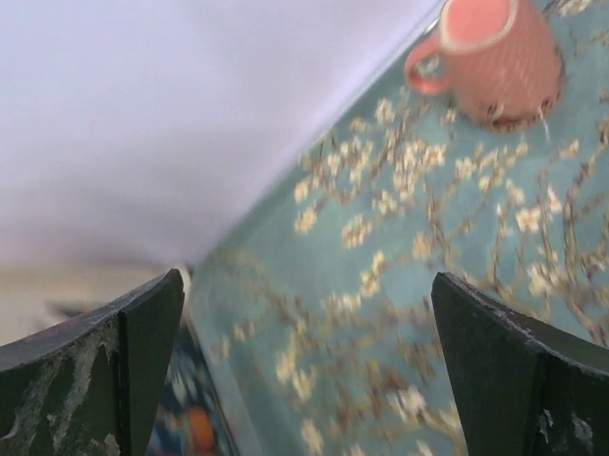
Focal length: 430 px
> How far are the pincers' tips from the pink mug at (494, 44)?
Something like 16.8 cm.
